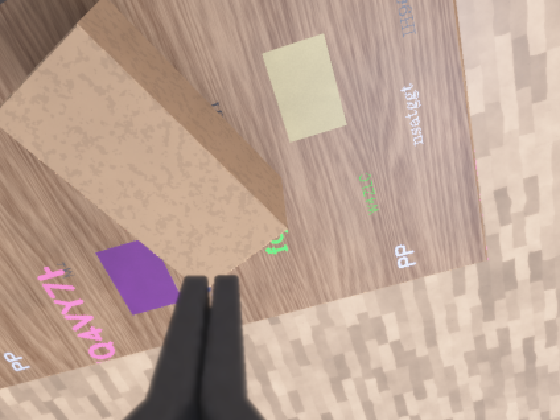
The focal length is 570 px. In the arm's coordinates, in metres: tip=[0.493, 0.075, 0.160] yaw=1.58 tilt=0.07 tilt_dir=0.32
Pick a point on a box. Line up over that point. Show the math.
Box: at (145, 147)
Going straight down, the gripper lands at: (231, 27)
Error right in the picture: about -0.039 m
Error up in the picture: about -0.037 m
Picture right, in the arm's axes = (cos(yaw), sin(yaw)) = (cos(1.58), sin(1.58)) = (-0.009, 1.000)
Picture up, in the arm's axes = (-sin(yaw), cos(yaw)) = (-1.000, -0.009)
Move = error right * picture right + error up * picture up = -0.039 * (-0.009, 1.000) + (-0.037) * (-1.000, -0.009) = (0.037, -0.039) m
Goal = tip + move = (0.493, 0.075) + (0.037, -0.039) = (0.530, 0.036) m
Distance to move = sqrt(0.037^2 + (-0.039)^2) = 0.054 m
Already lined up (within 0.02 m)? 0.054 >= 0.02, so no
